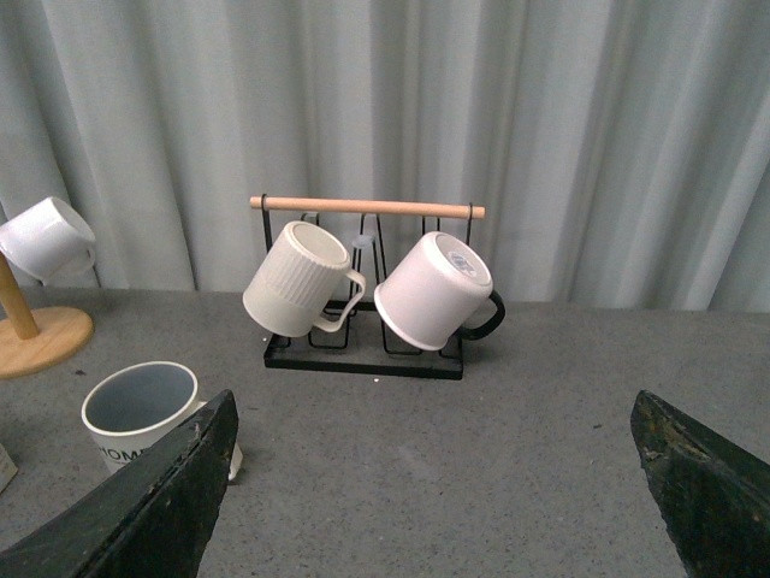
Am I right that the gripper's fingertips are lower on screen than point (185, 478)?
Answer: nope
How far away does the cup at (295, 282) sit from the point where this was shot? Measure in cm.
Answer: roughly 46.5 centimeters
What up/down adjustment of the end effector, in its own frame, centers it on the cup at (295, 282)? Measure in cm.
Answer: 15.3 centimeters down
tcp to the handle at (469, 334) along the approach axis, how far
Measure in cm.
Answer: roughly 35.2 centimeters
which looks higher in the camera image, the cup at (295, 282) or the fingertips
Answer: the cup at (295, 282)
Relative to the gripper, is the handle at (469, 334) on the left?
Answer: nope
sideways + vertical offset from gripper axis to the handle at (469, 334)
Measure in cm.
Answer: 8.1 centimeters right, 22.7 centimeters down
